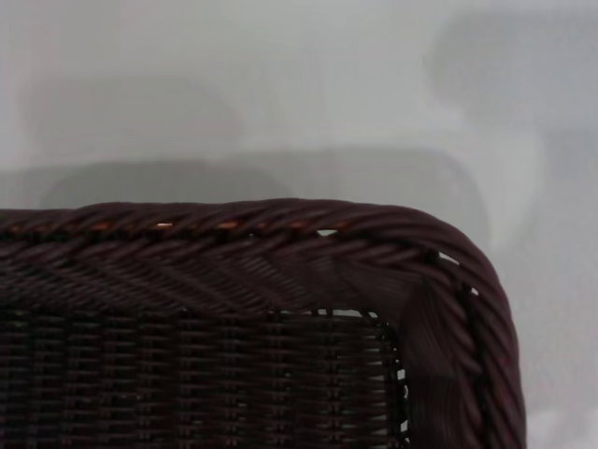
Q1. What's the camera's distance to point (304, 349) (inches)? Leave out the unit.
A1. 10.3

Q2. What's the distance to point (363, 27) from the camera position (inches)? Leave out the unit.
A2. 11.9

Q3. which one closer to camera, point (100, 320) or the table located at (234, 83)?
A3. point (100, 320)

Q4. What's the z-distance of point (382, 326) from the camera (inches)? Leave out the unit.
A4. 10.3

